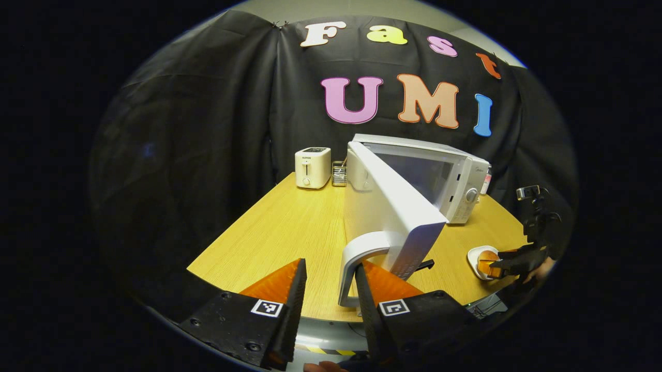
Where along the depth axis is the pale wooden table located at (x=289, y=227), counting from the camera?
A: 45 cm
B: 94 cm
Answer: A: 45 cm
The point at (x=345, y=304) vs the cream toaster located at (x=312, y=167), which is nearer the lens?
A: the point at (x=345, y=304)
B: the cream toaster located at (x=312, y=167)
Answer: A: the point at (x=345, y=304)
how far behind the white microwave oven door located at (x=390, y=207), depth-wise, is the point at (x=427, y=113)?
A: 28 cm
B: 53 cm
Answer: B: 53 cm
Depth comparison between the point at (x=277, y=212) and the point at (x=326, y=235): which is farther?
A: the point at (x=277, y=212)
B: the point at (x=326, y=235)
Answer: A: the point at (x=277, y=212)
